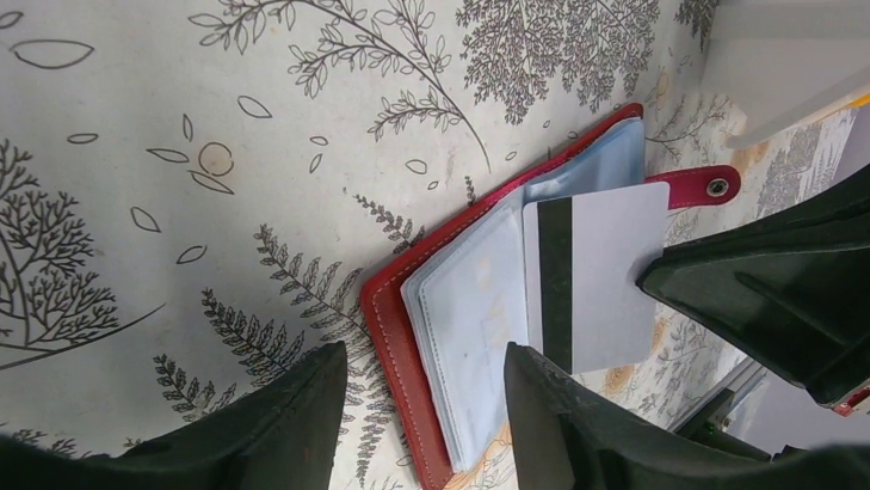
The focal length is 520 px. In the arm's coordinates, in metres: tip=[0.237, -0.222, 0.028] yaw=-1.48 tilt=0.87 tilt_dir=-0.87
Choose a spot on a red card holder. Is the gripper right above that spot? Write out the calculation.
Red card holder: pixel (388, 319)
Going straight down, the gripper lands at: (393, 338)
Gap right in the image ≈ -0.001 m
Gap up in the image ≈ 0.007 m
Image right, in the arm's axes = (cos(yaw), sin(yaw)) = (cos(-1.48), sin(-1.48)) = (0.091, -0.996)
Image up, in the arm's axes = (-sin(yaw), cos(yaw)) = (0.996, 0.091)
Move = gap right · image right + gap up · image up = -0.001 · (0.091, -0.996) + 0.007 · (0.996, 0.091) = (0.007, 0.002) m
Goal = tip + move = (0.237, -0.222) + (0.007, 0.002) = (0.244, -0.220) m
Length of the move = √(0.007² + 0.002²) = 0.007 m
Lined up (within 0.02 m)? 0.007 < 0.02, so yes
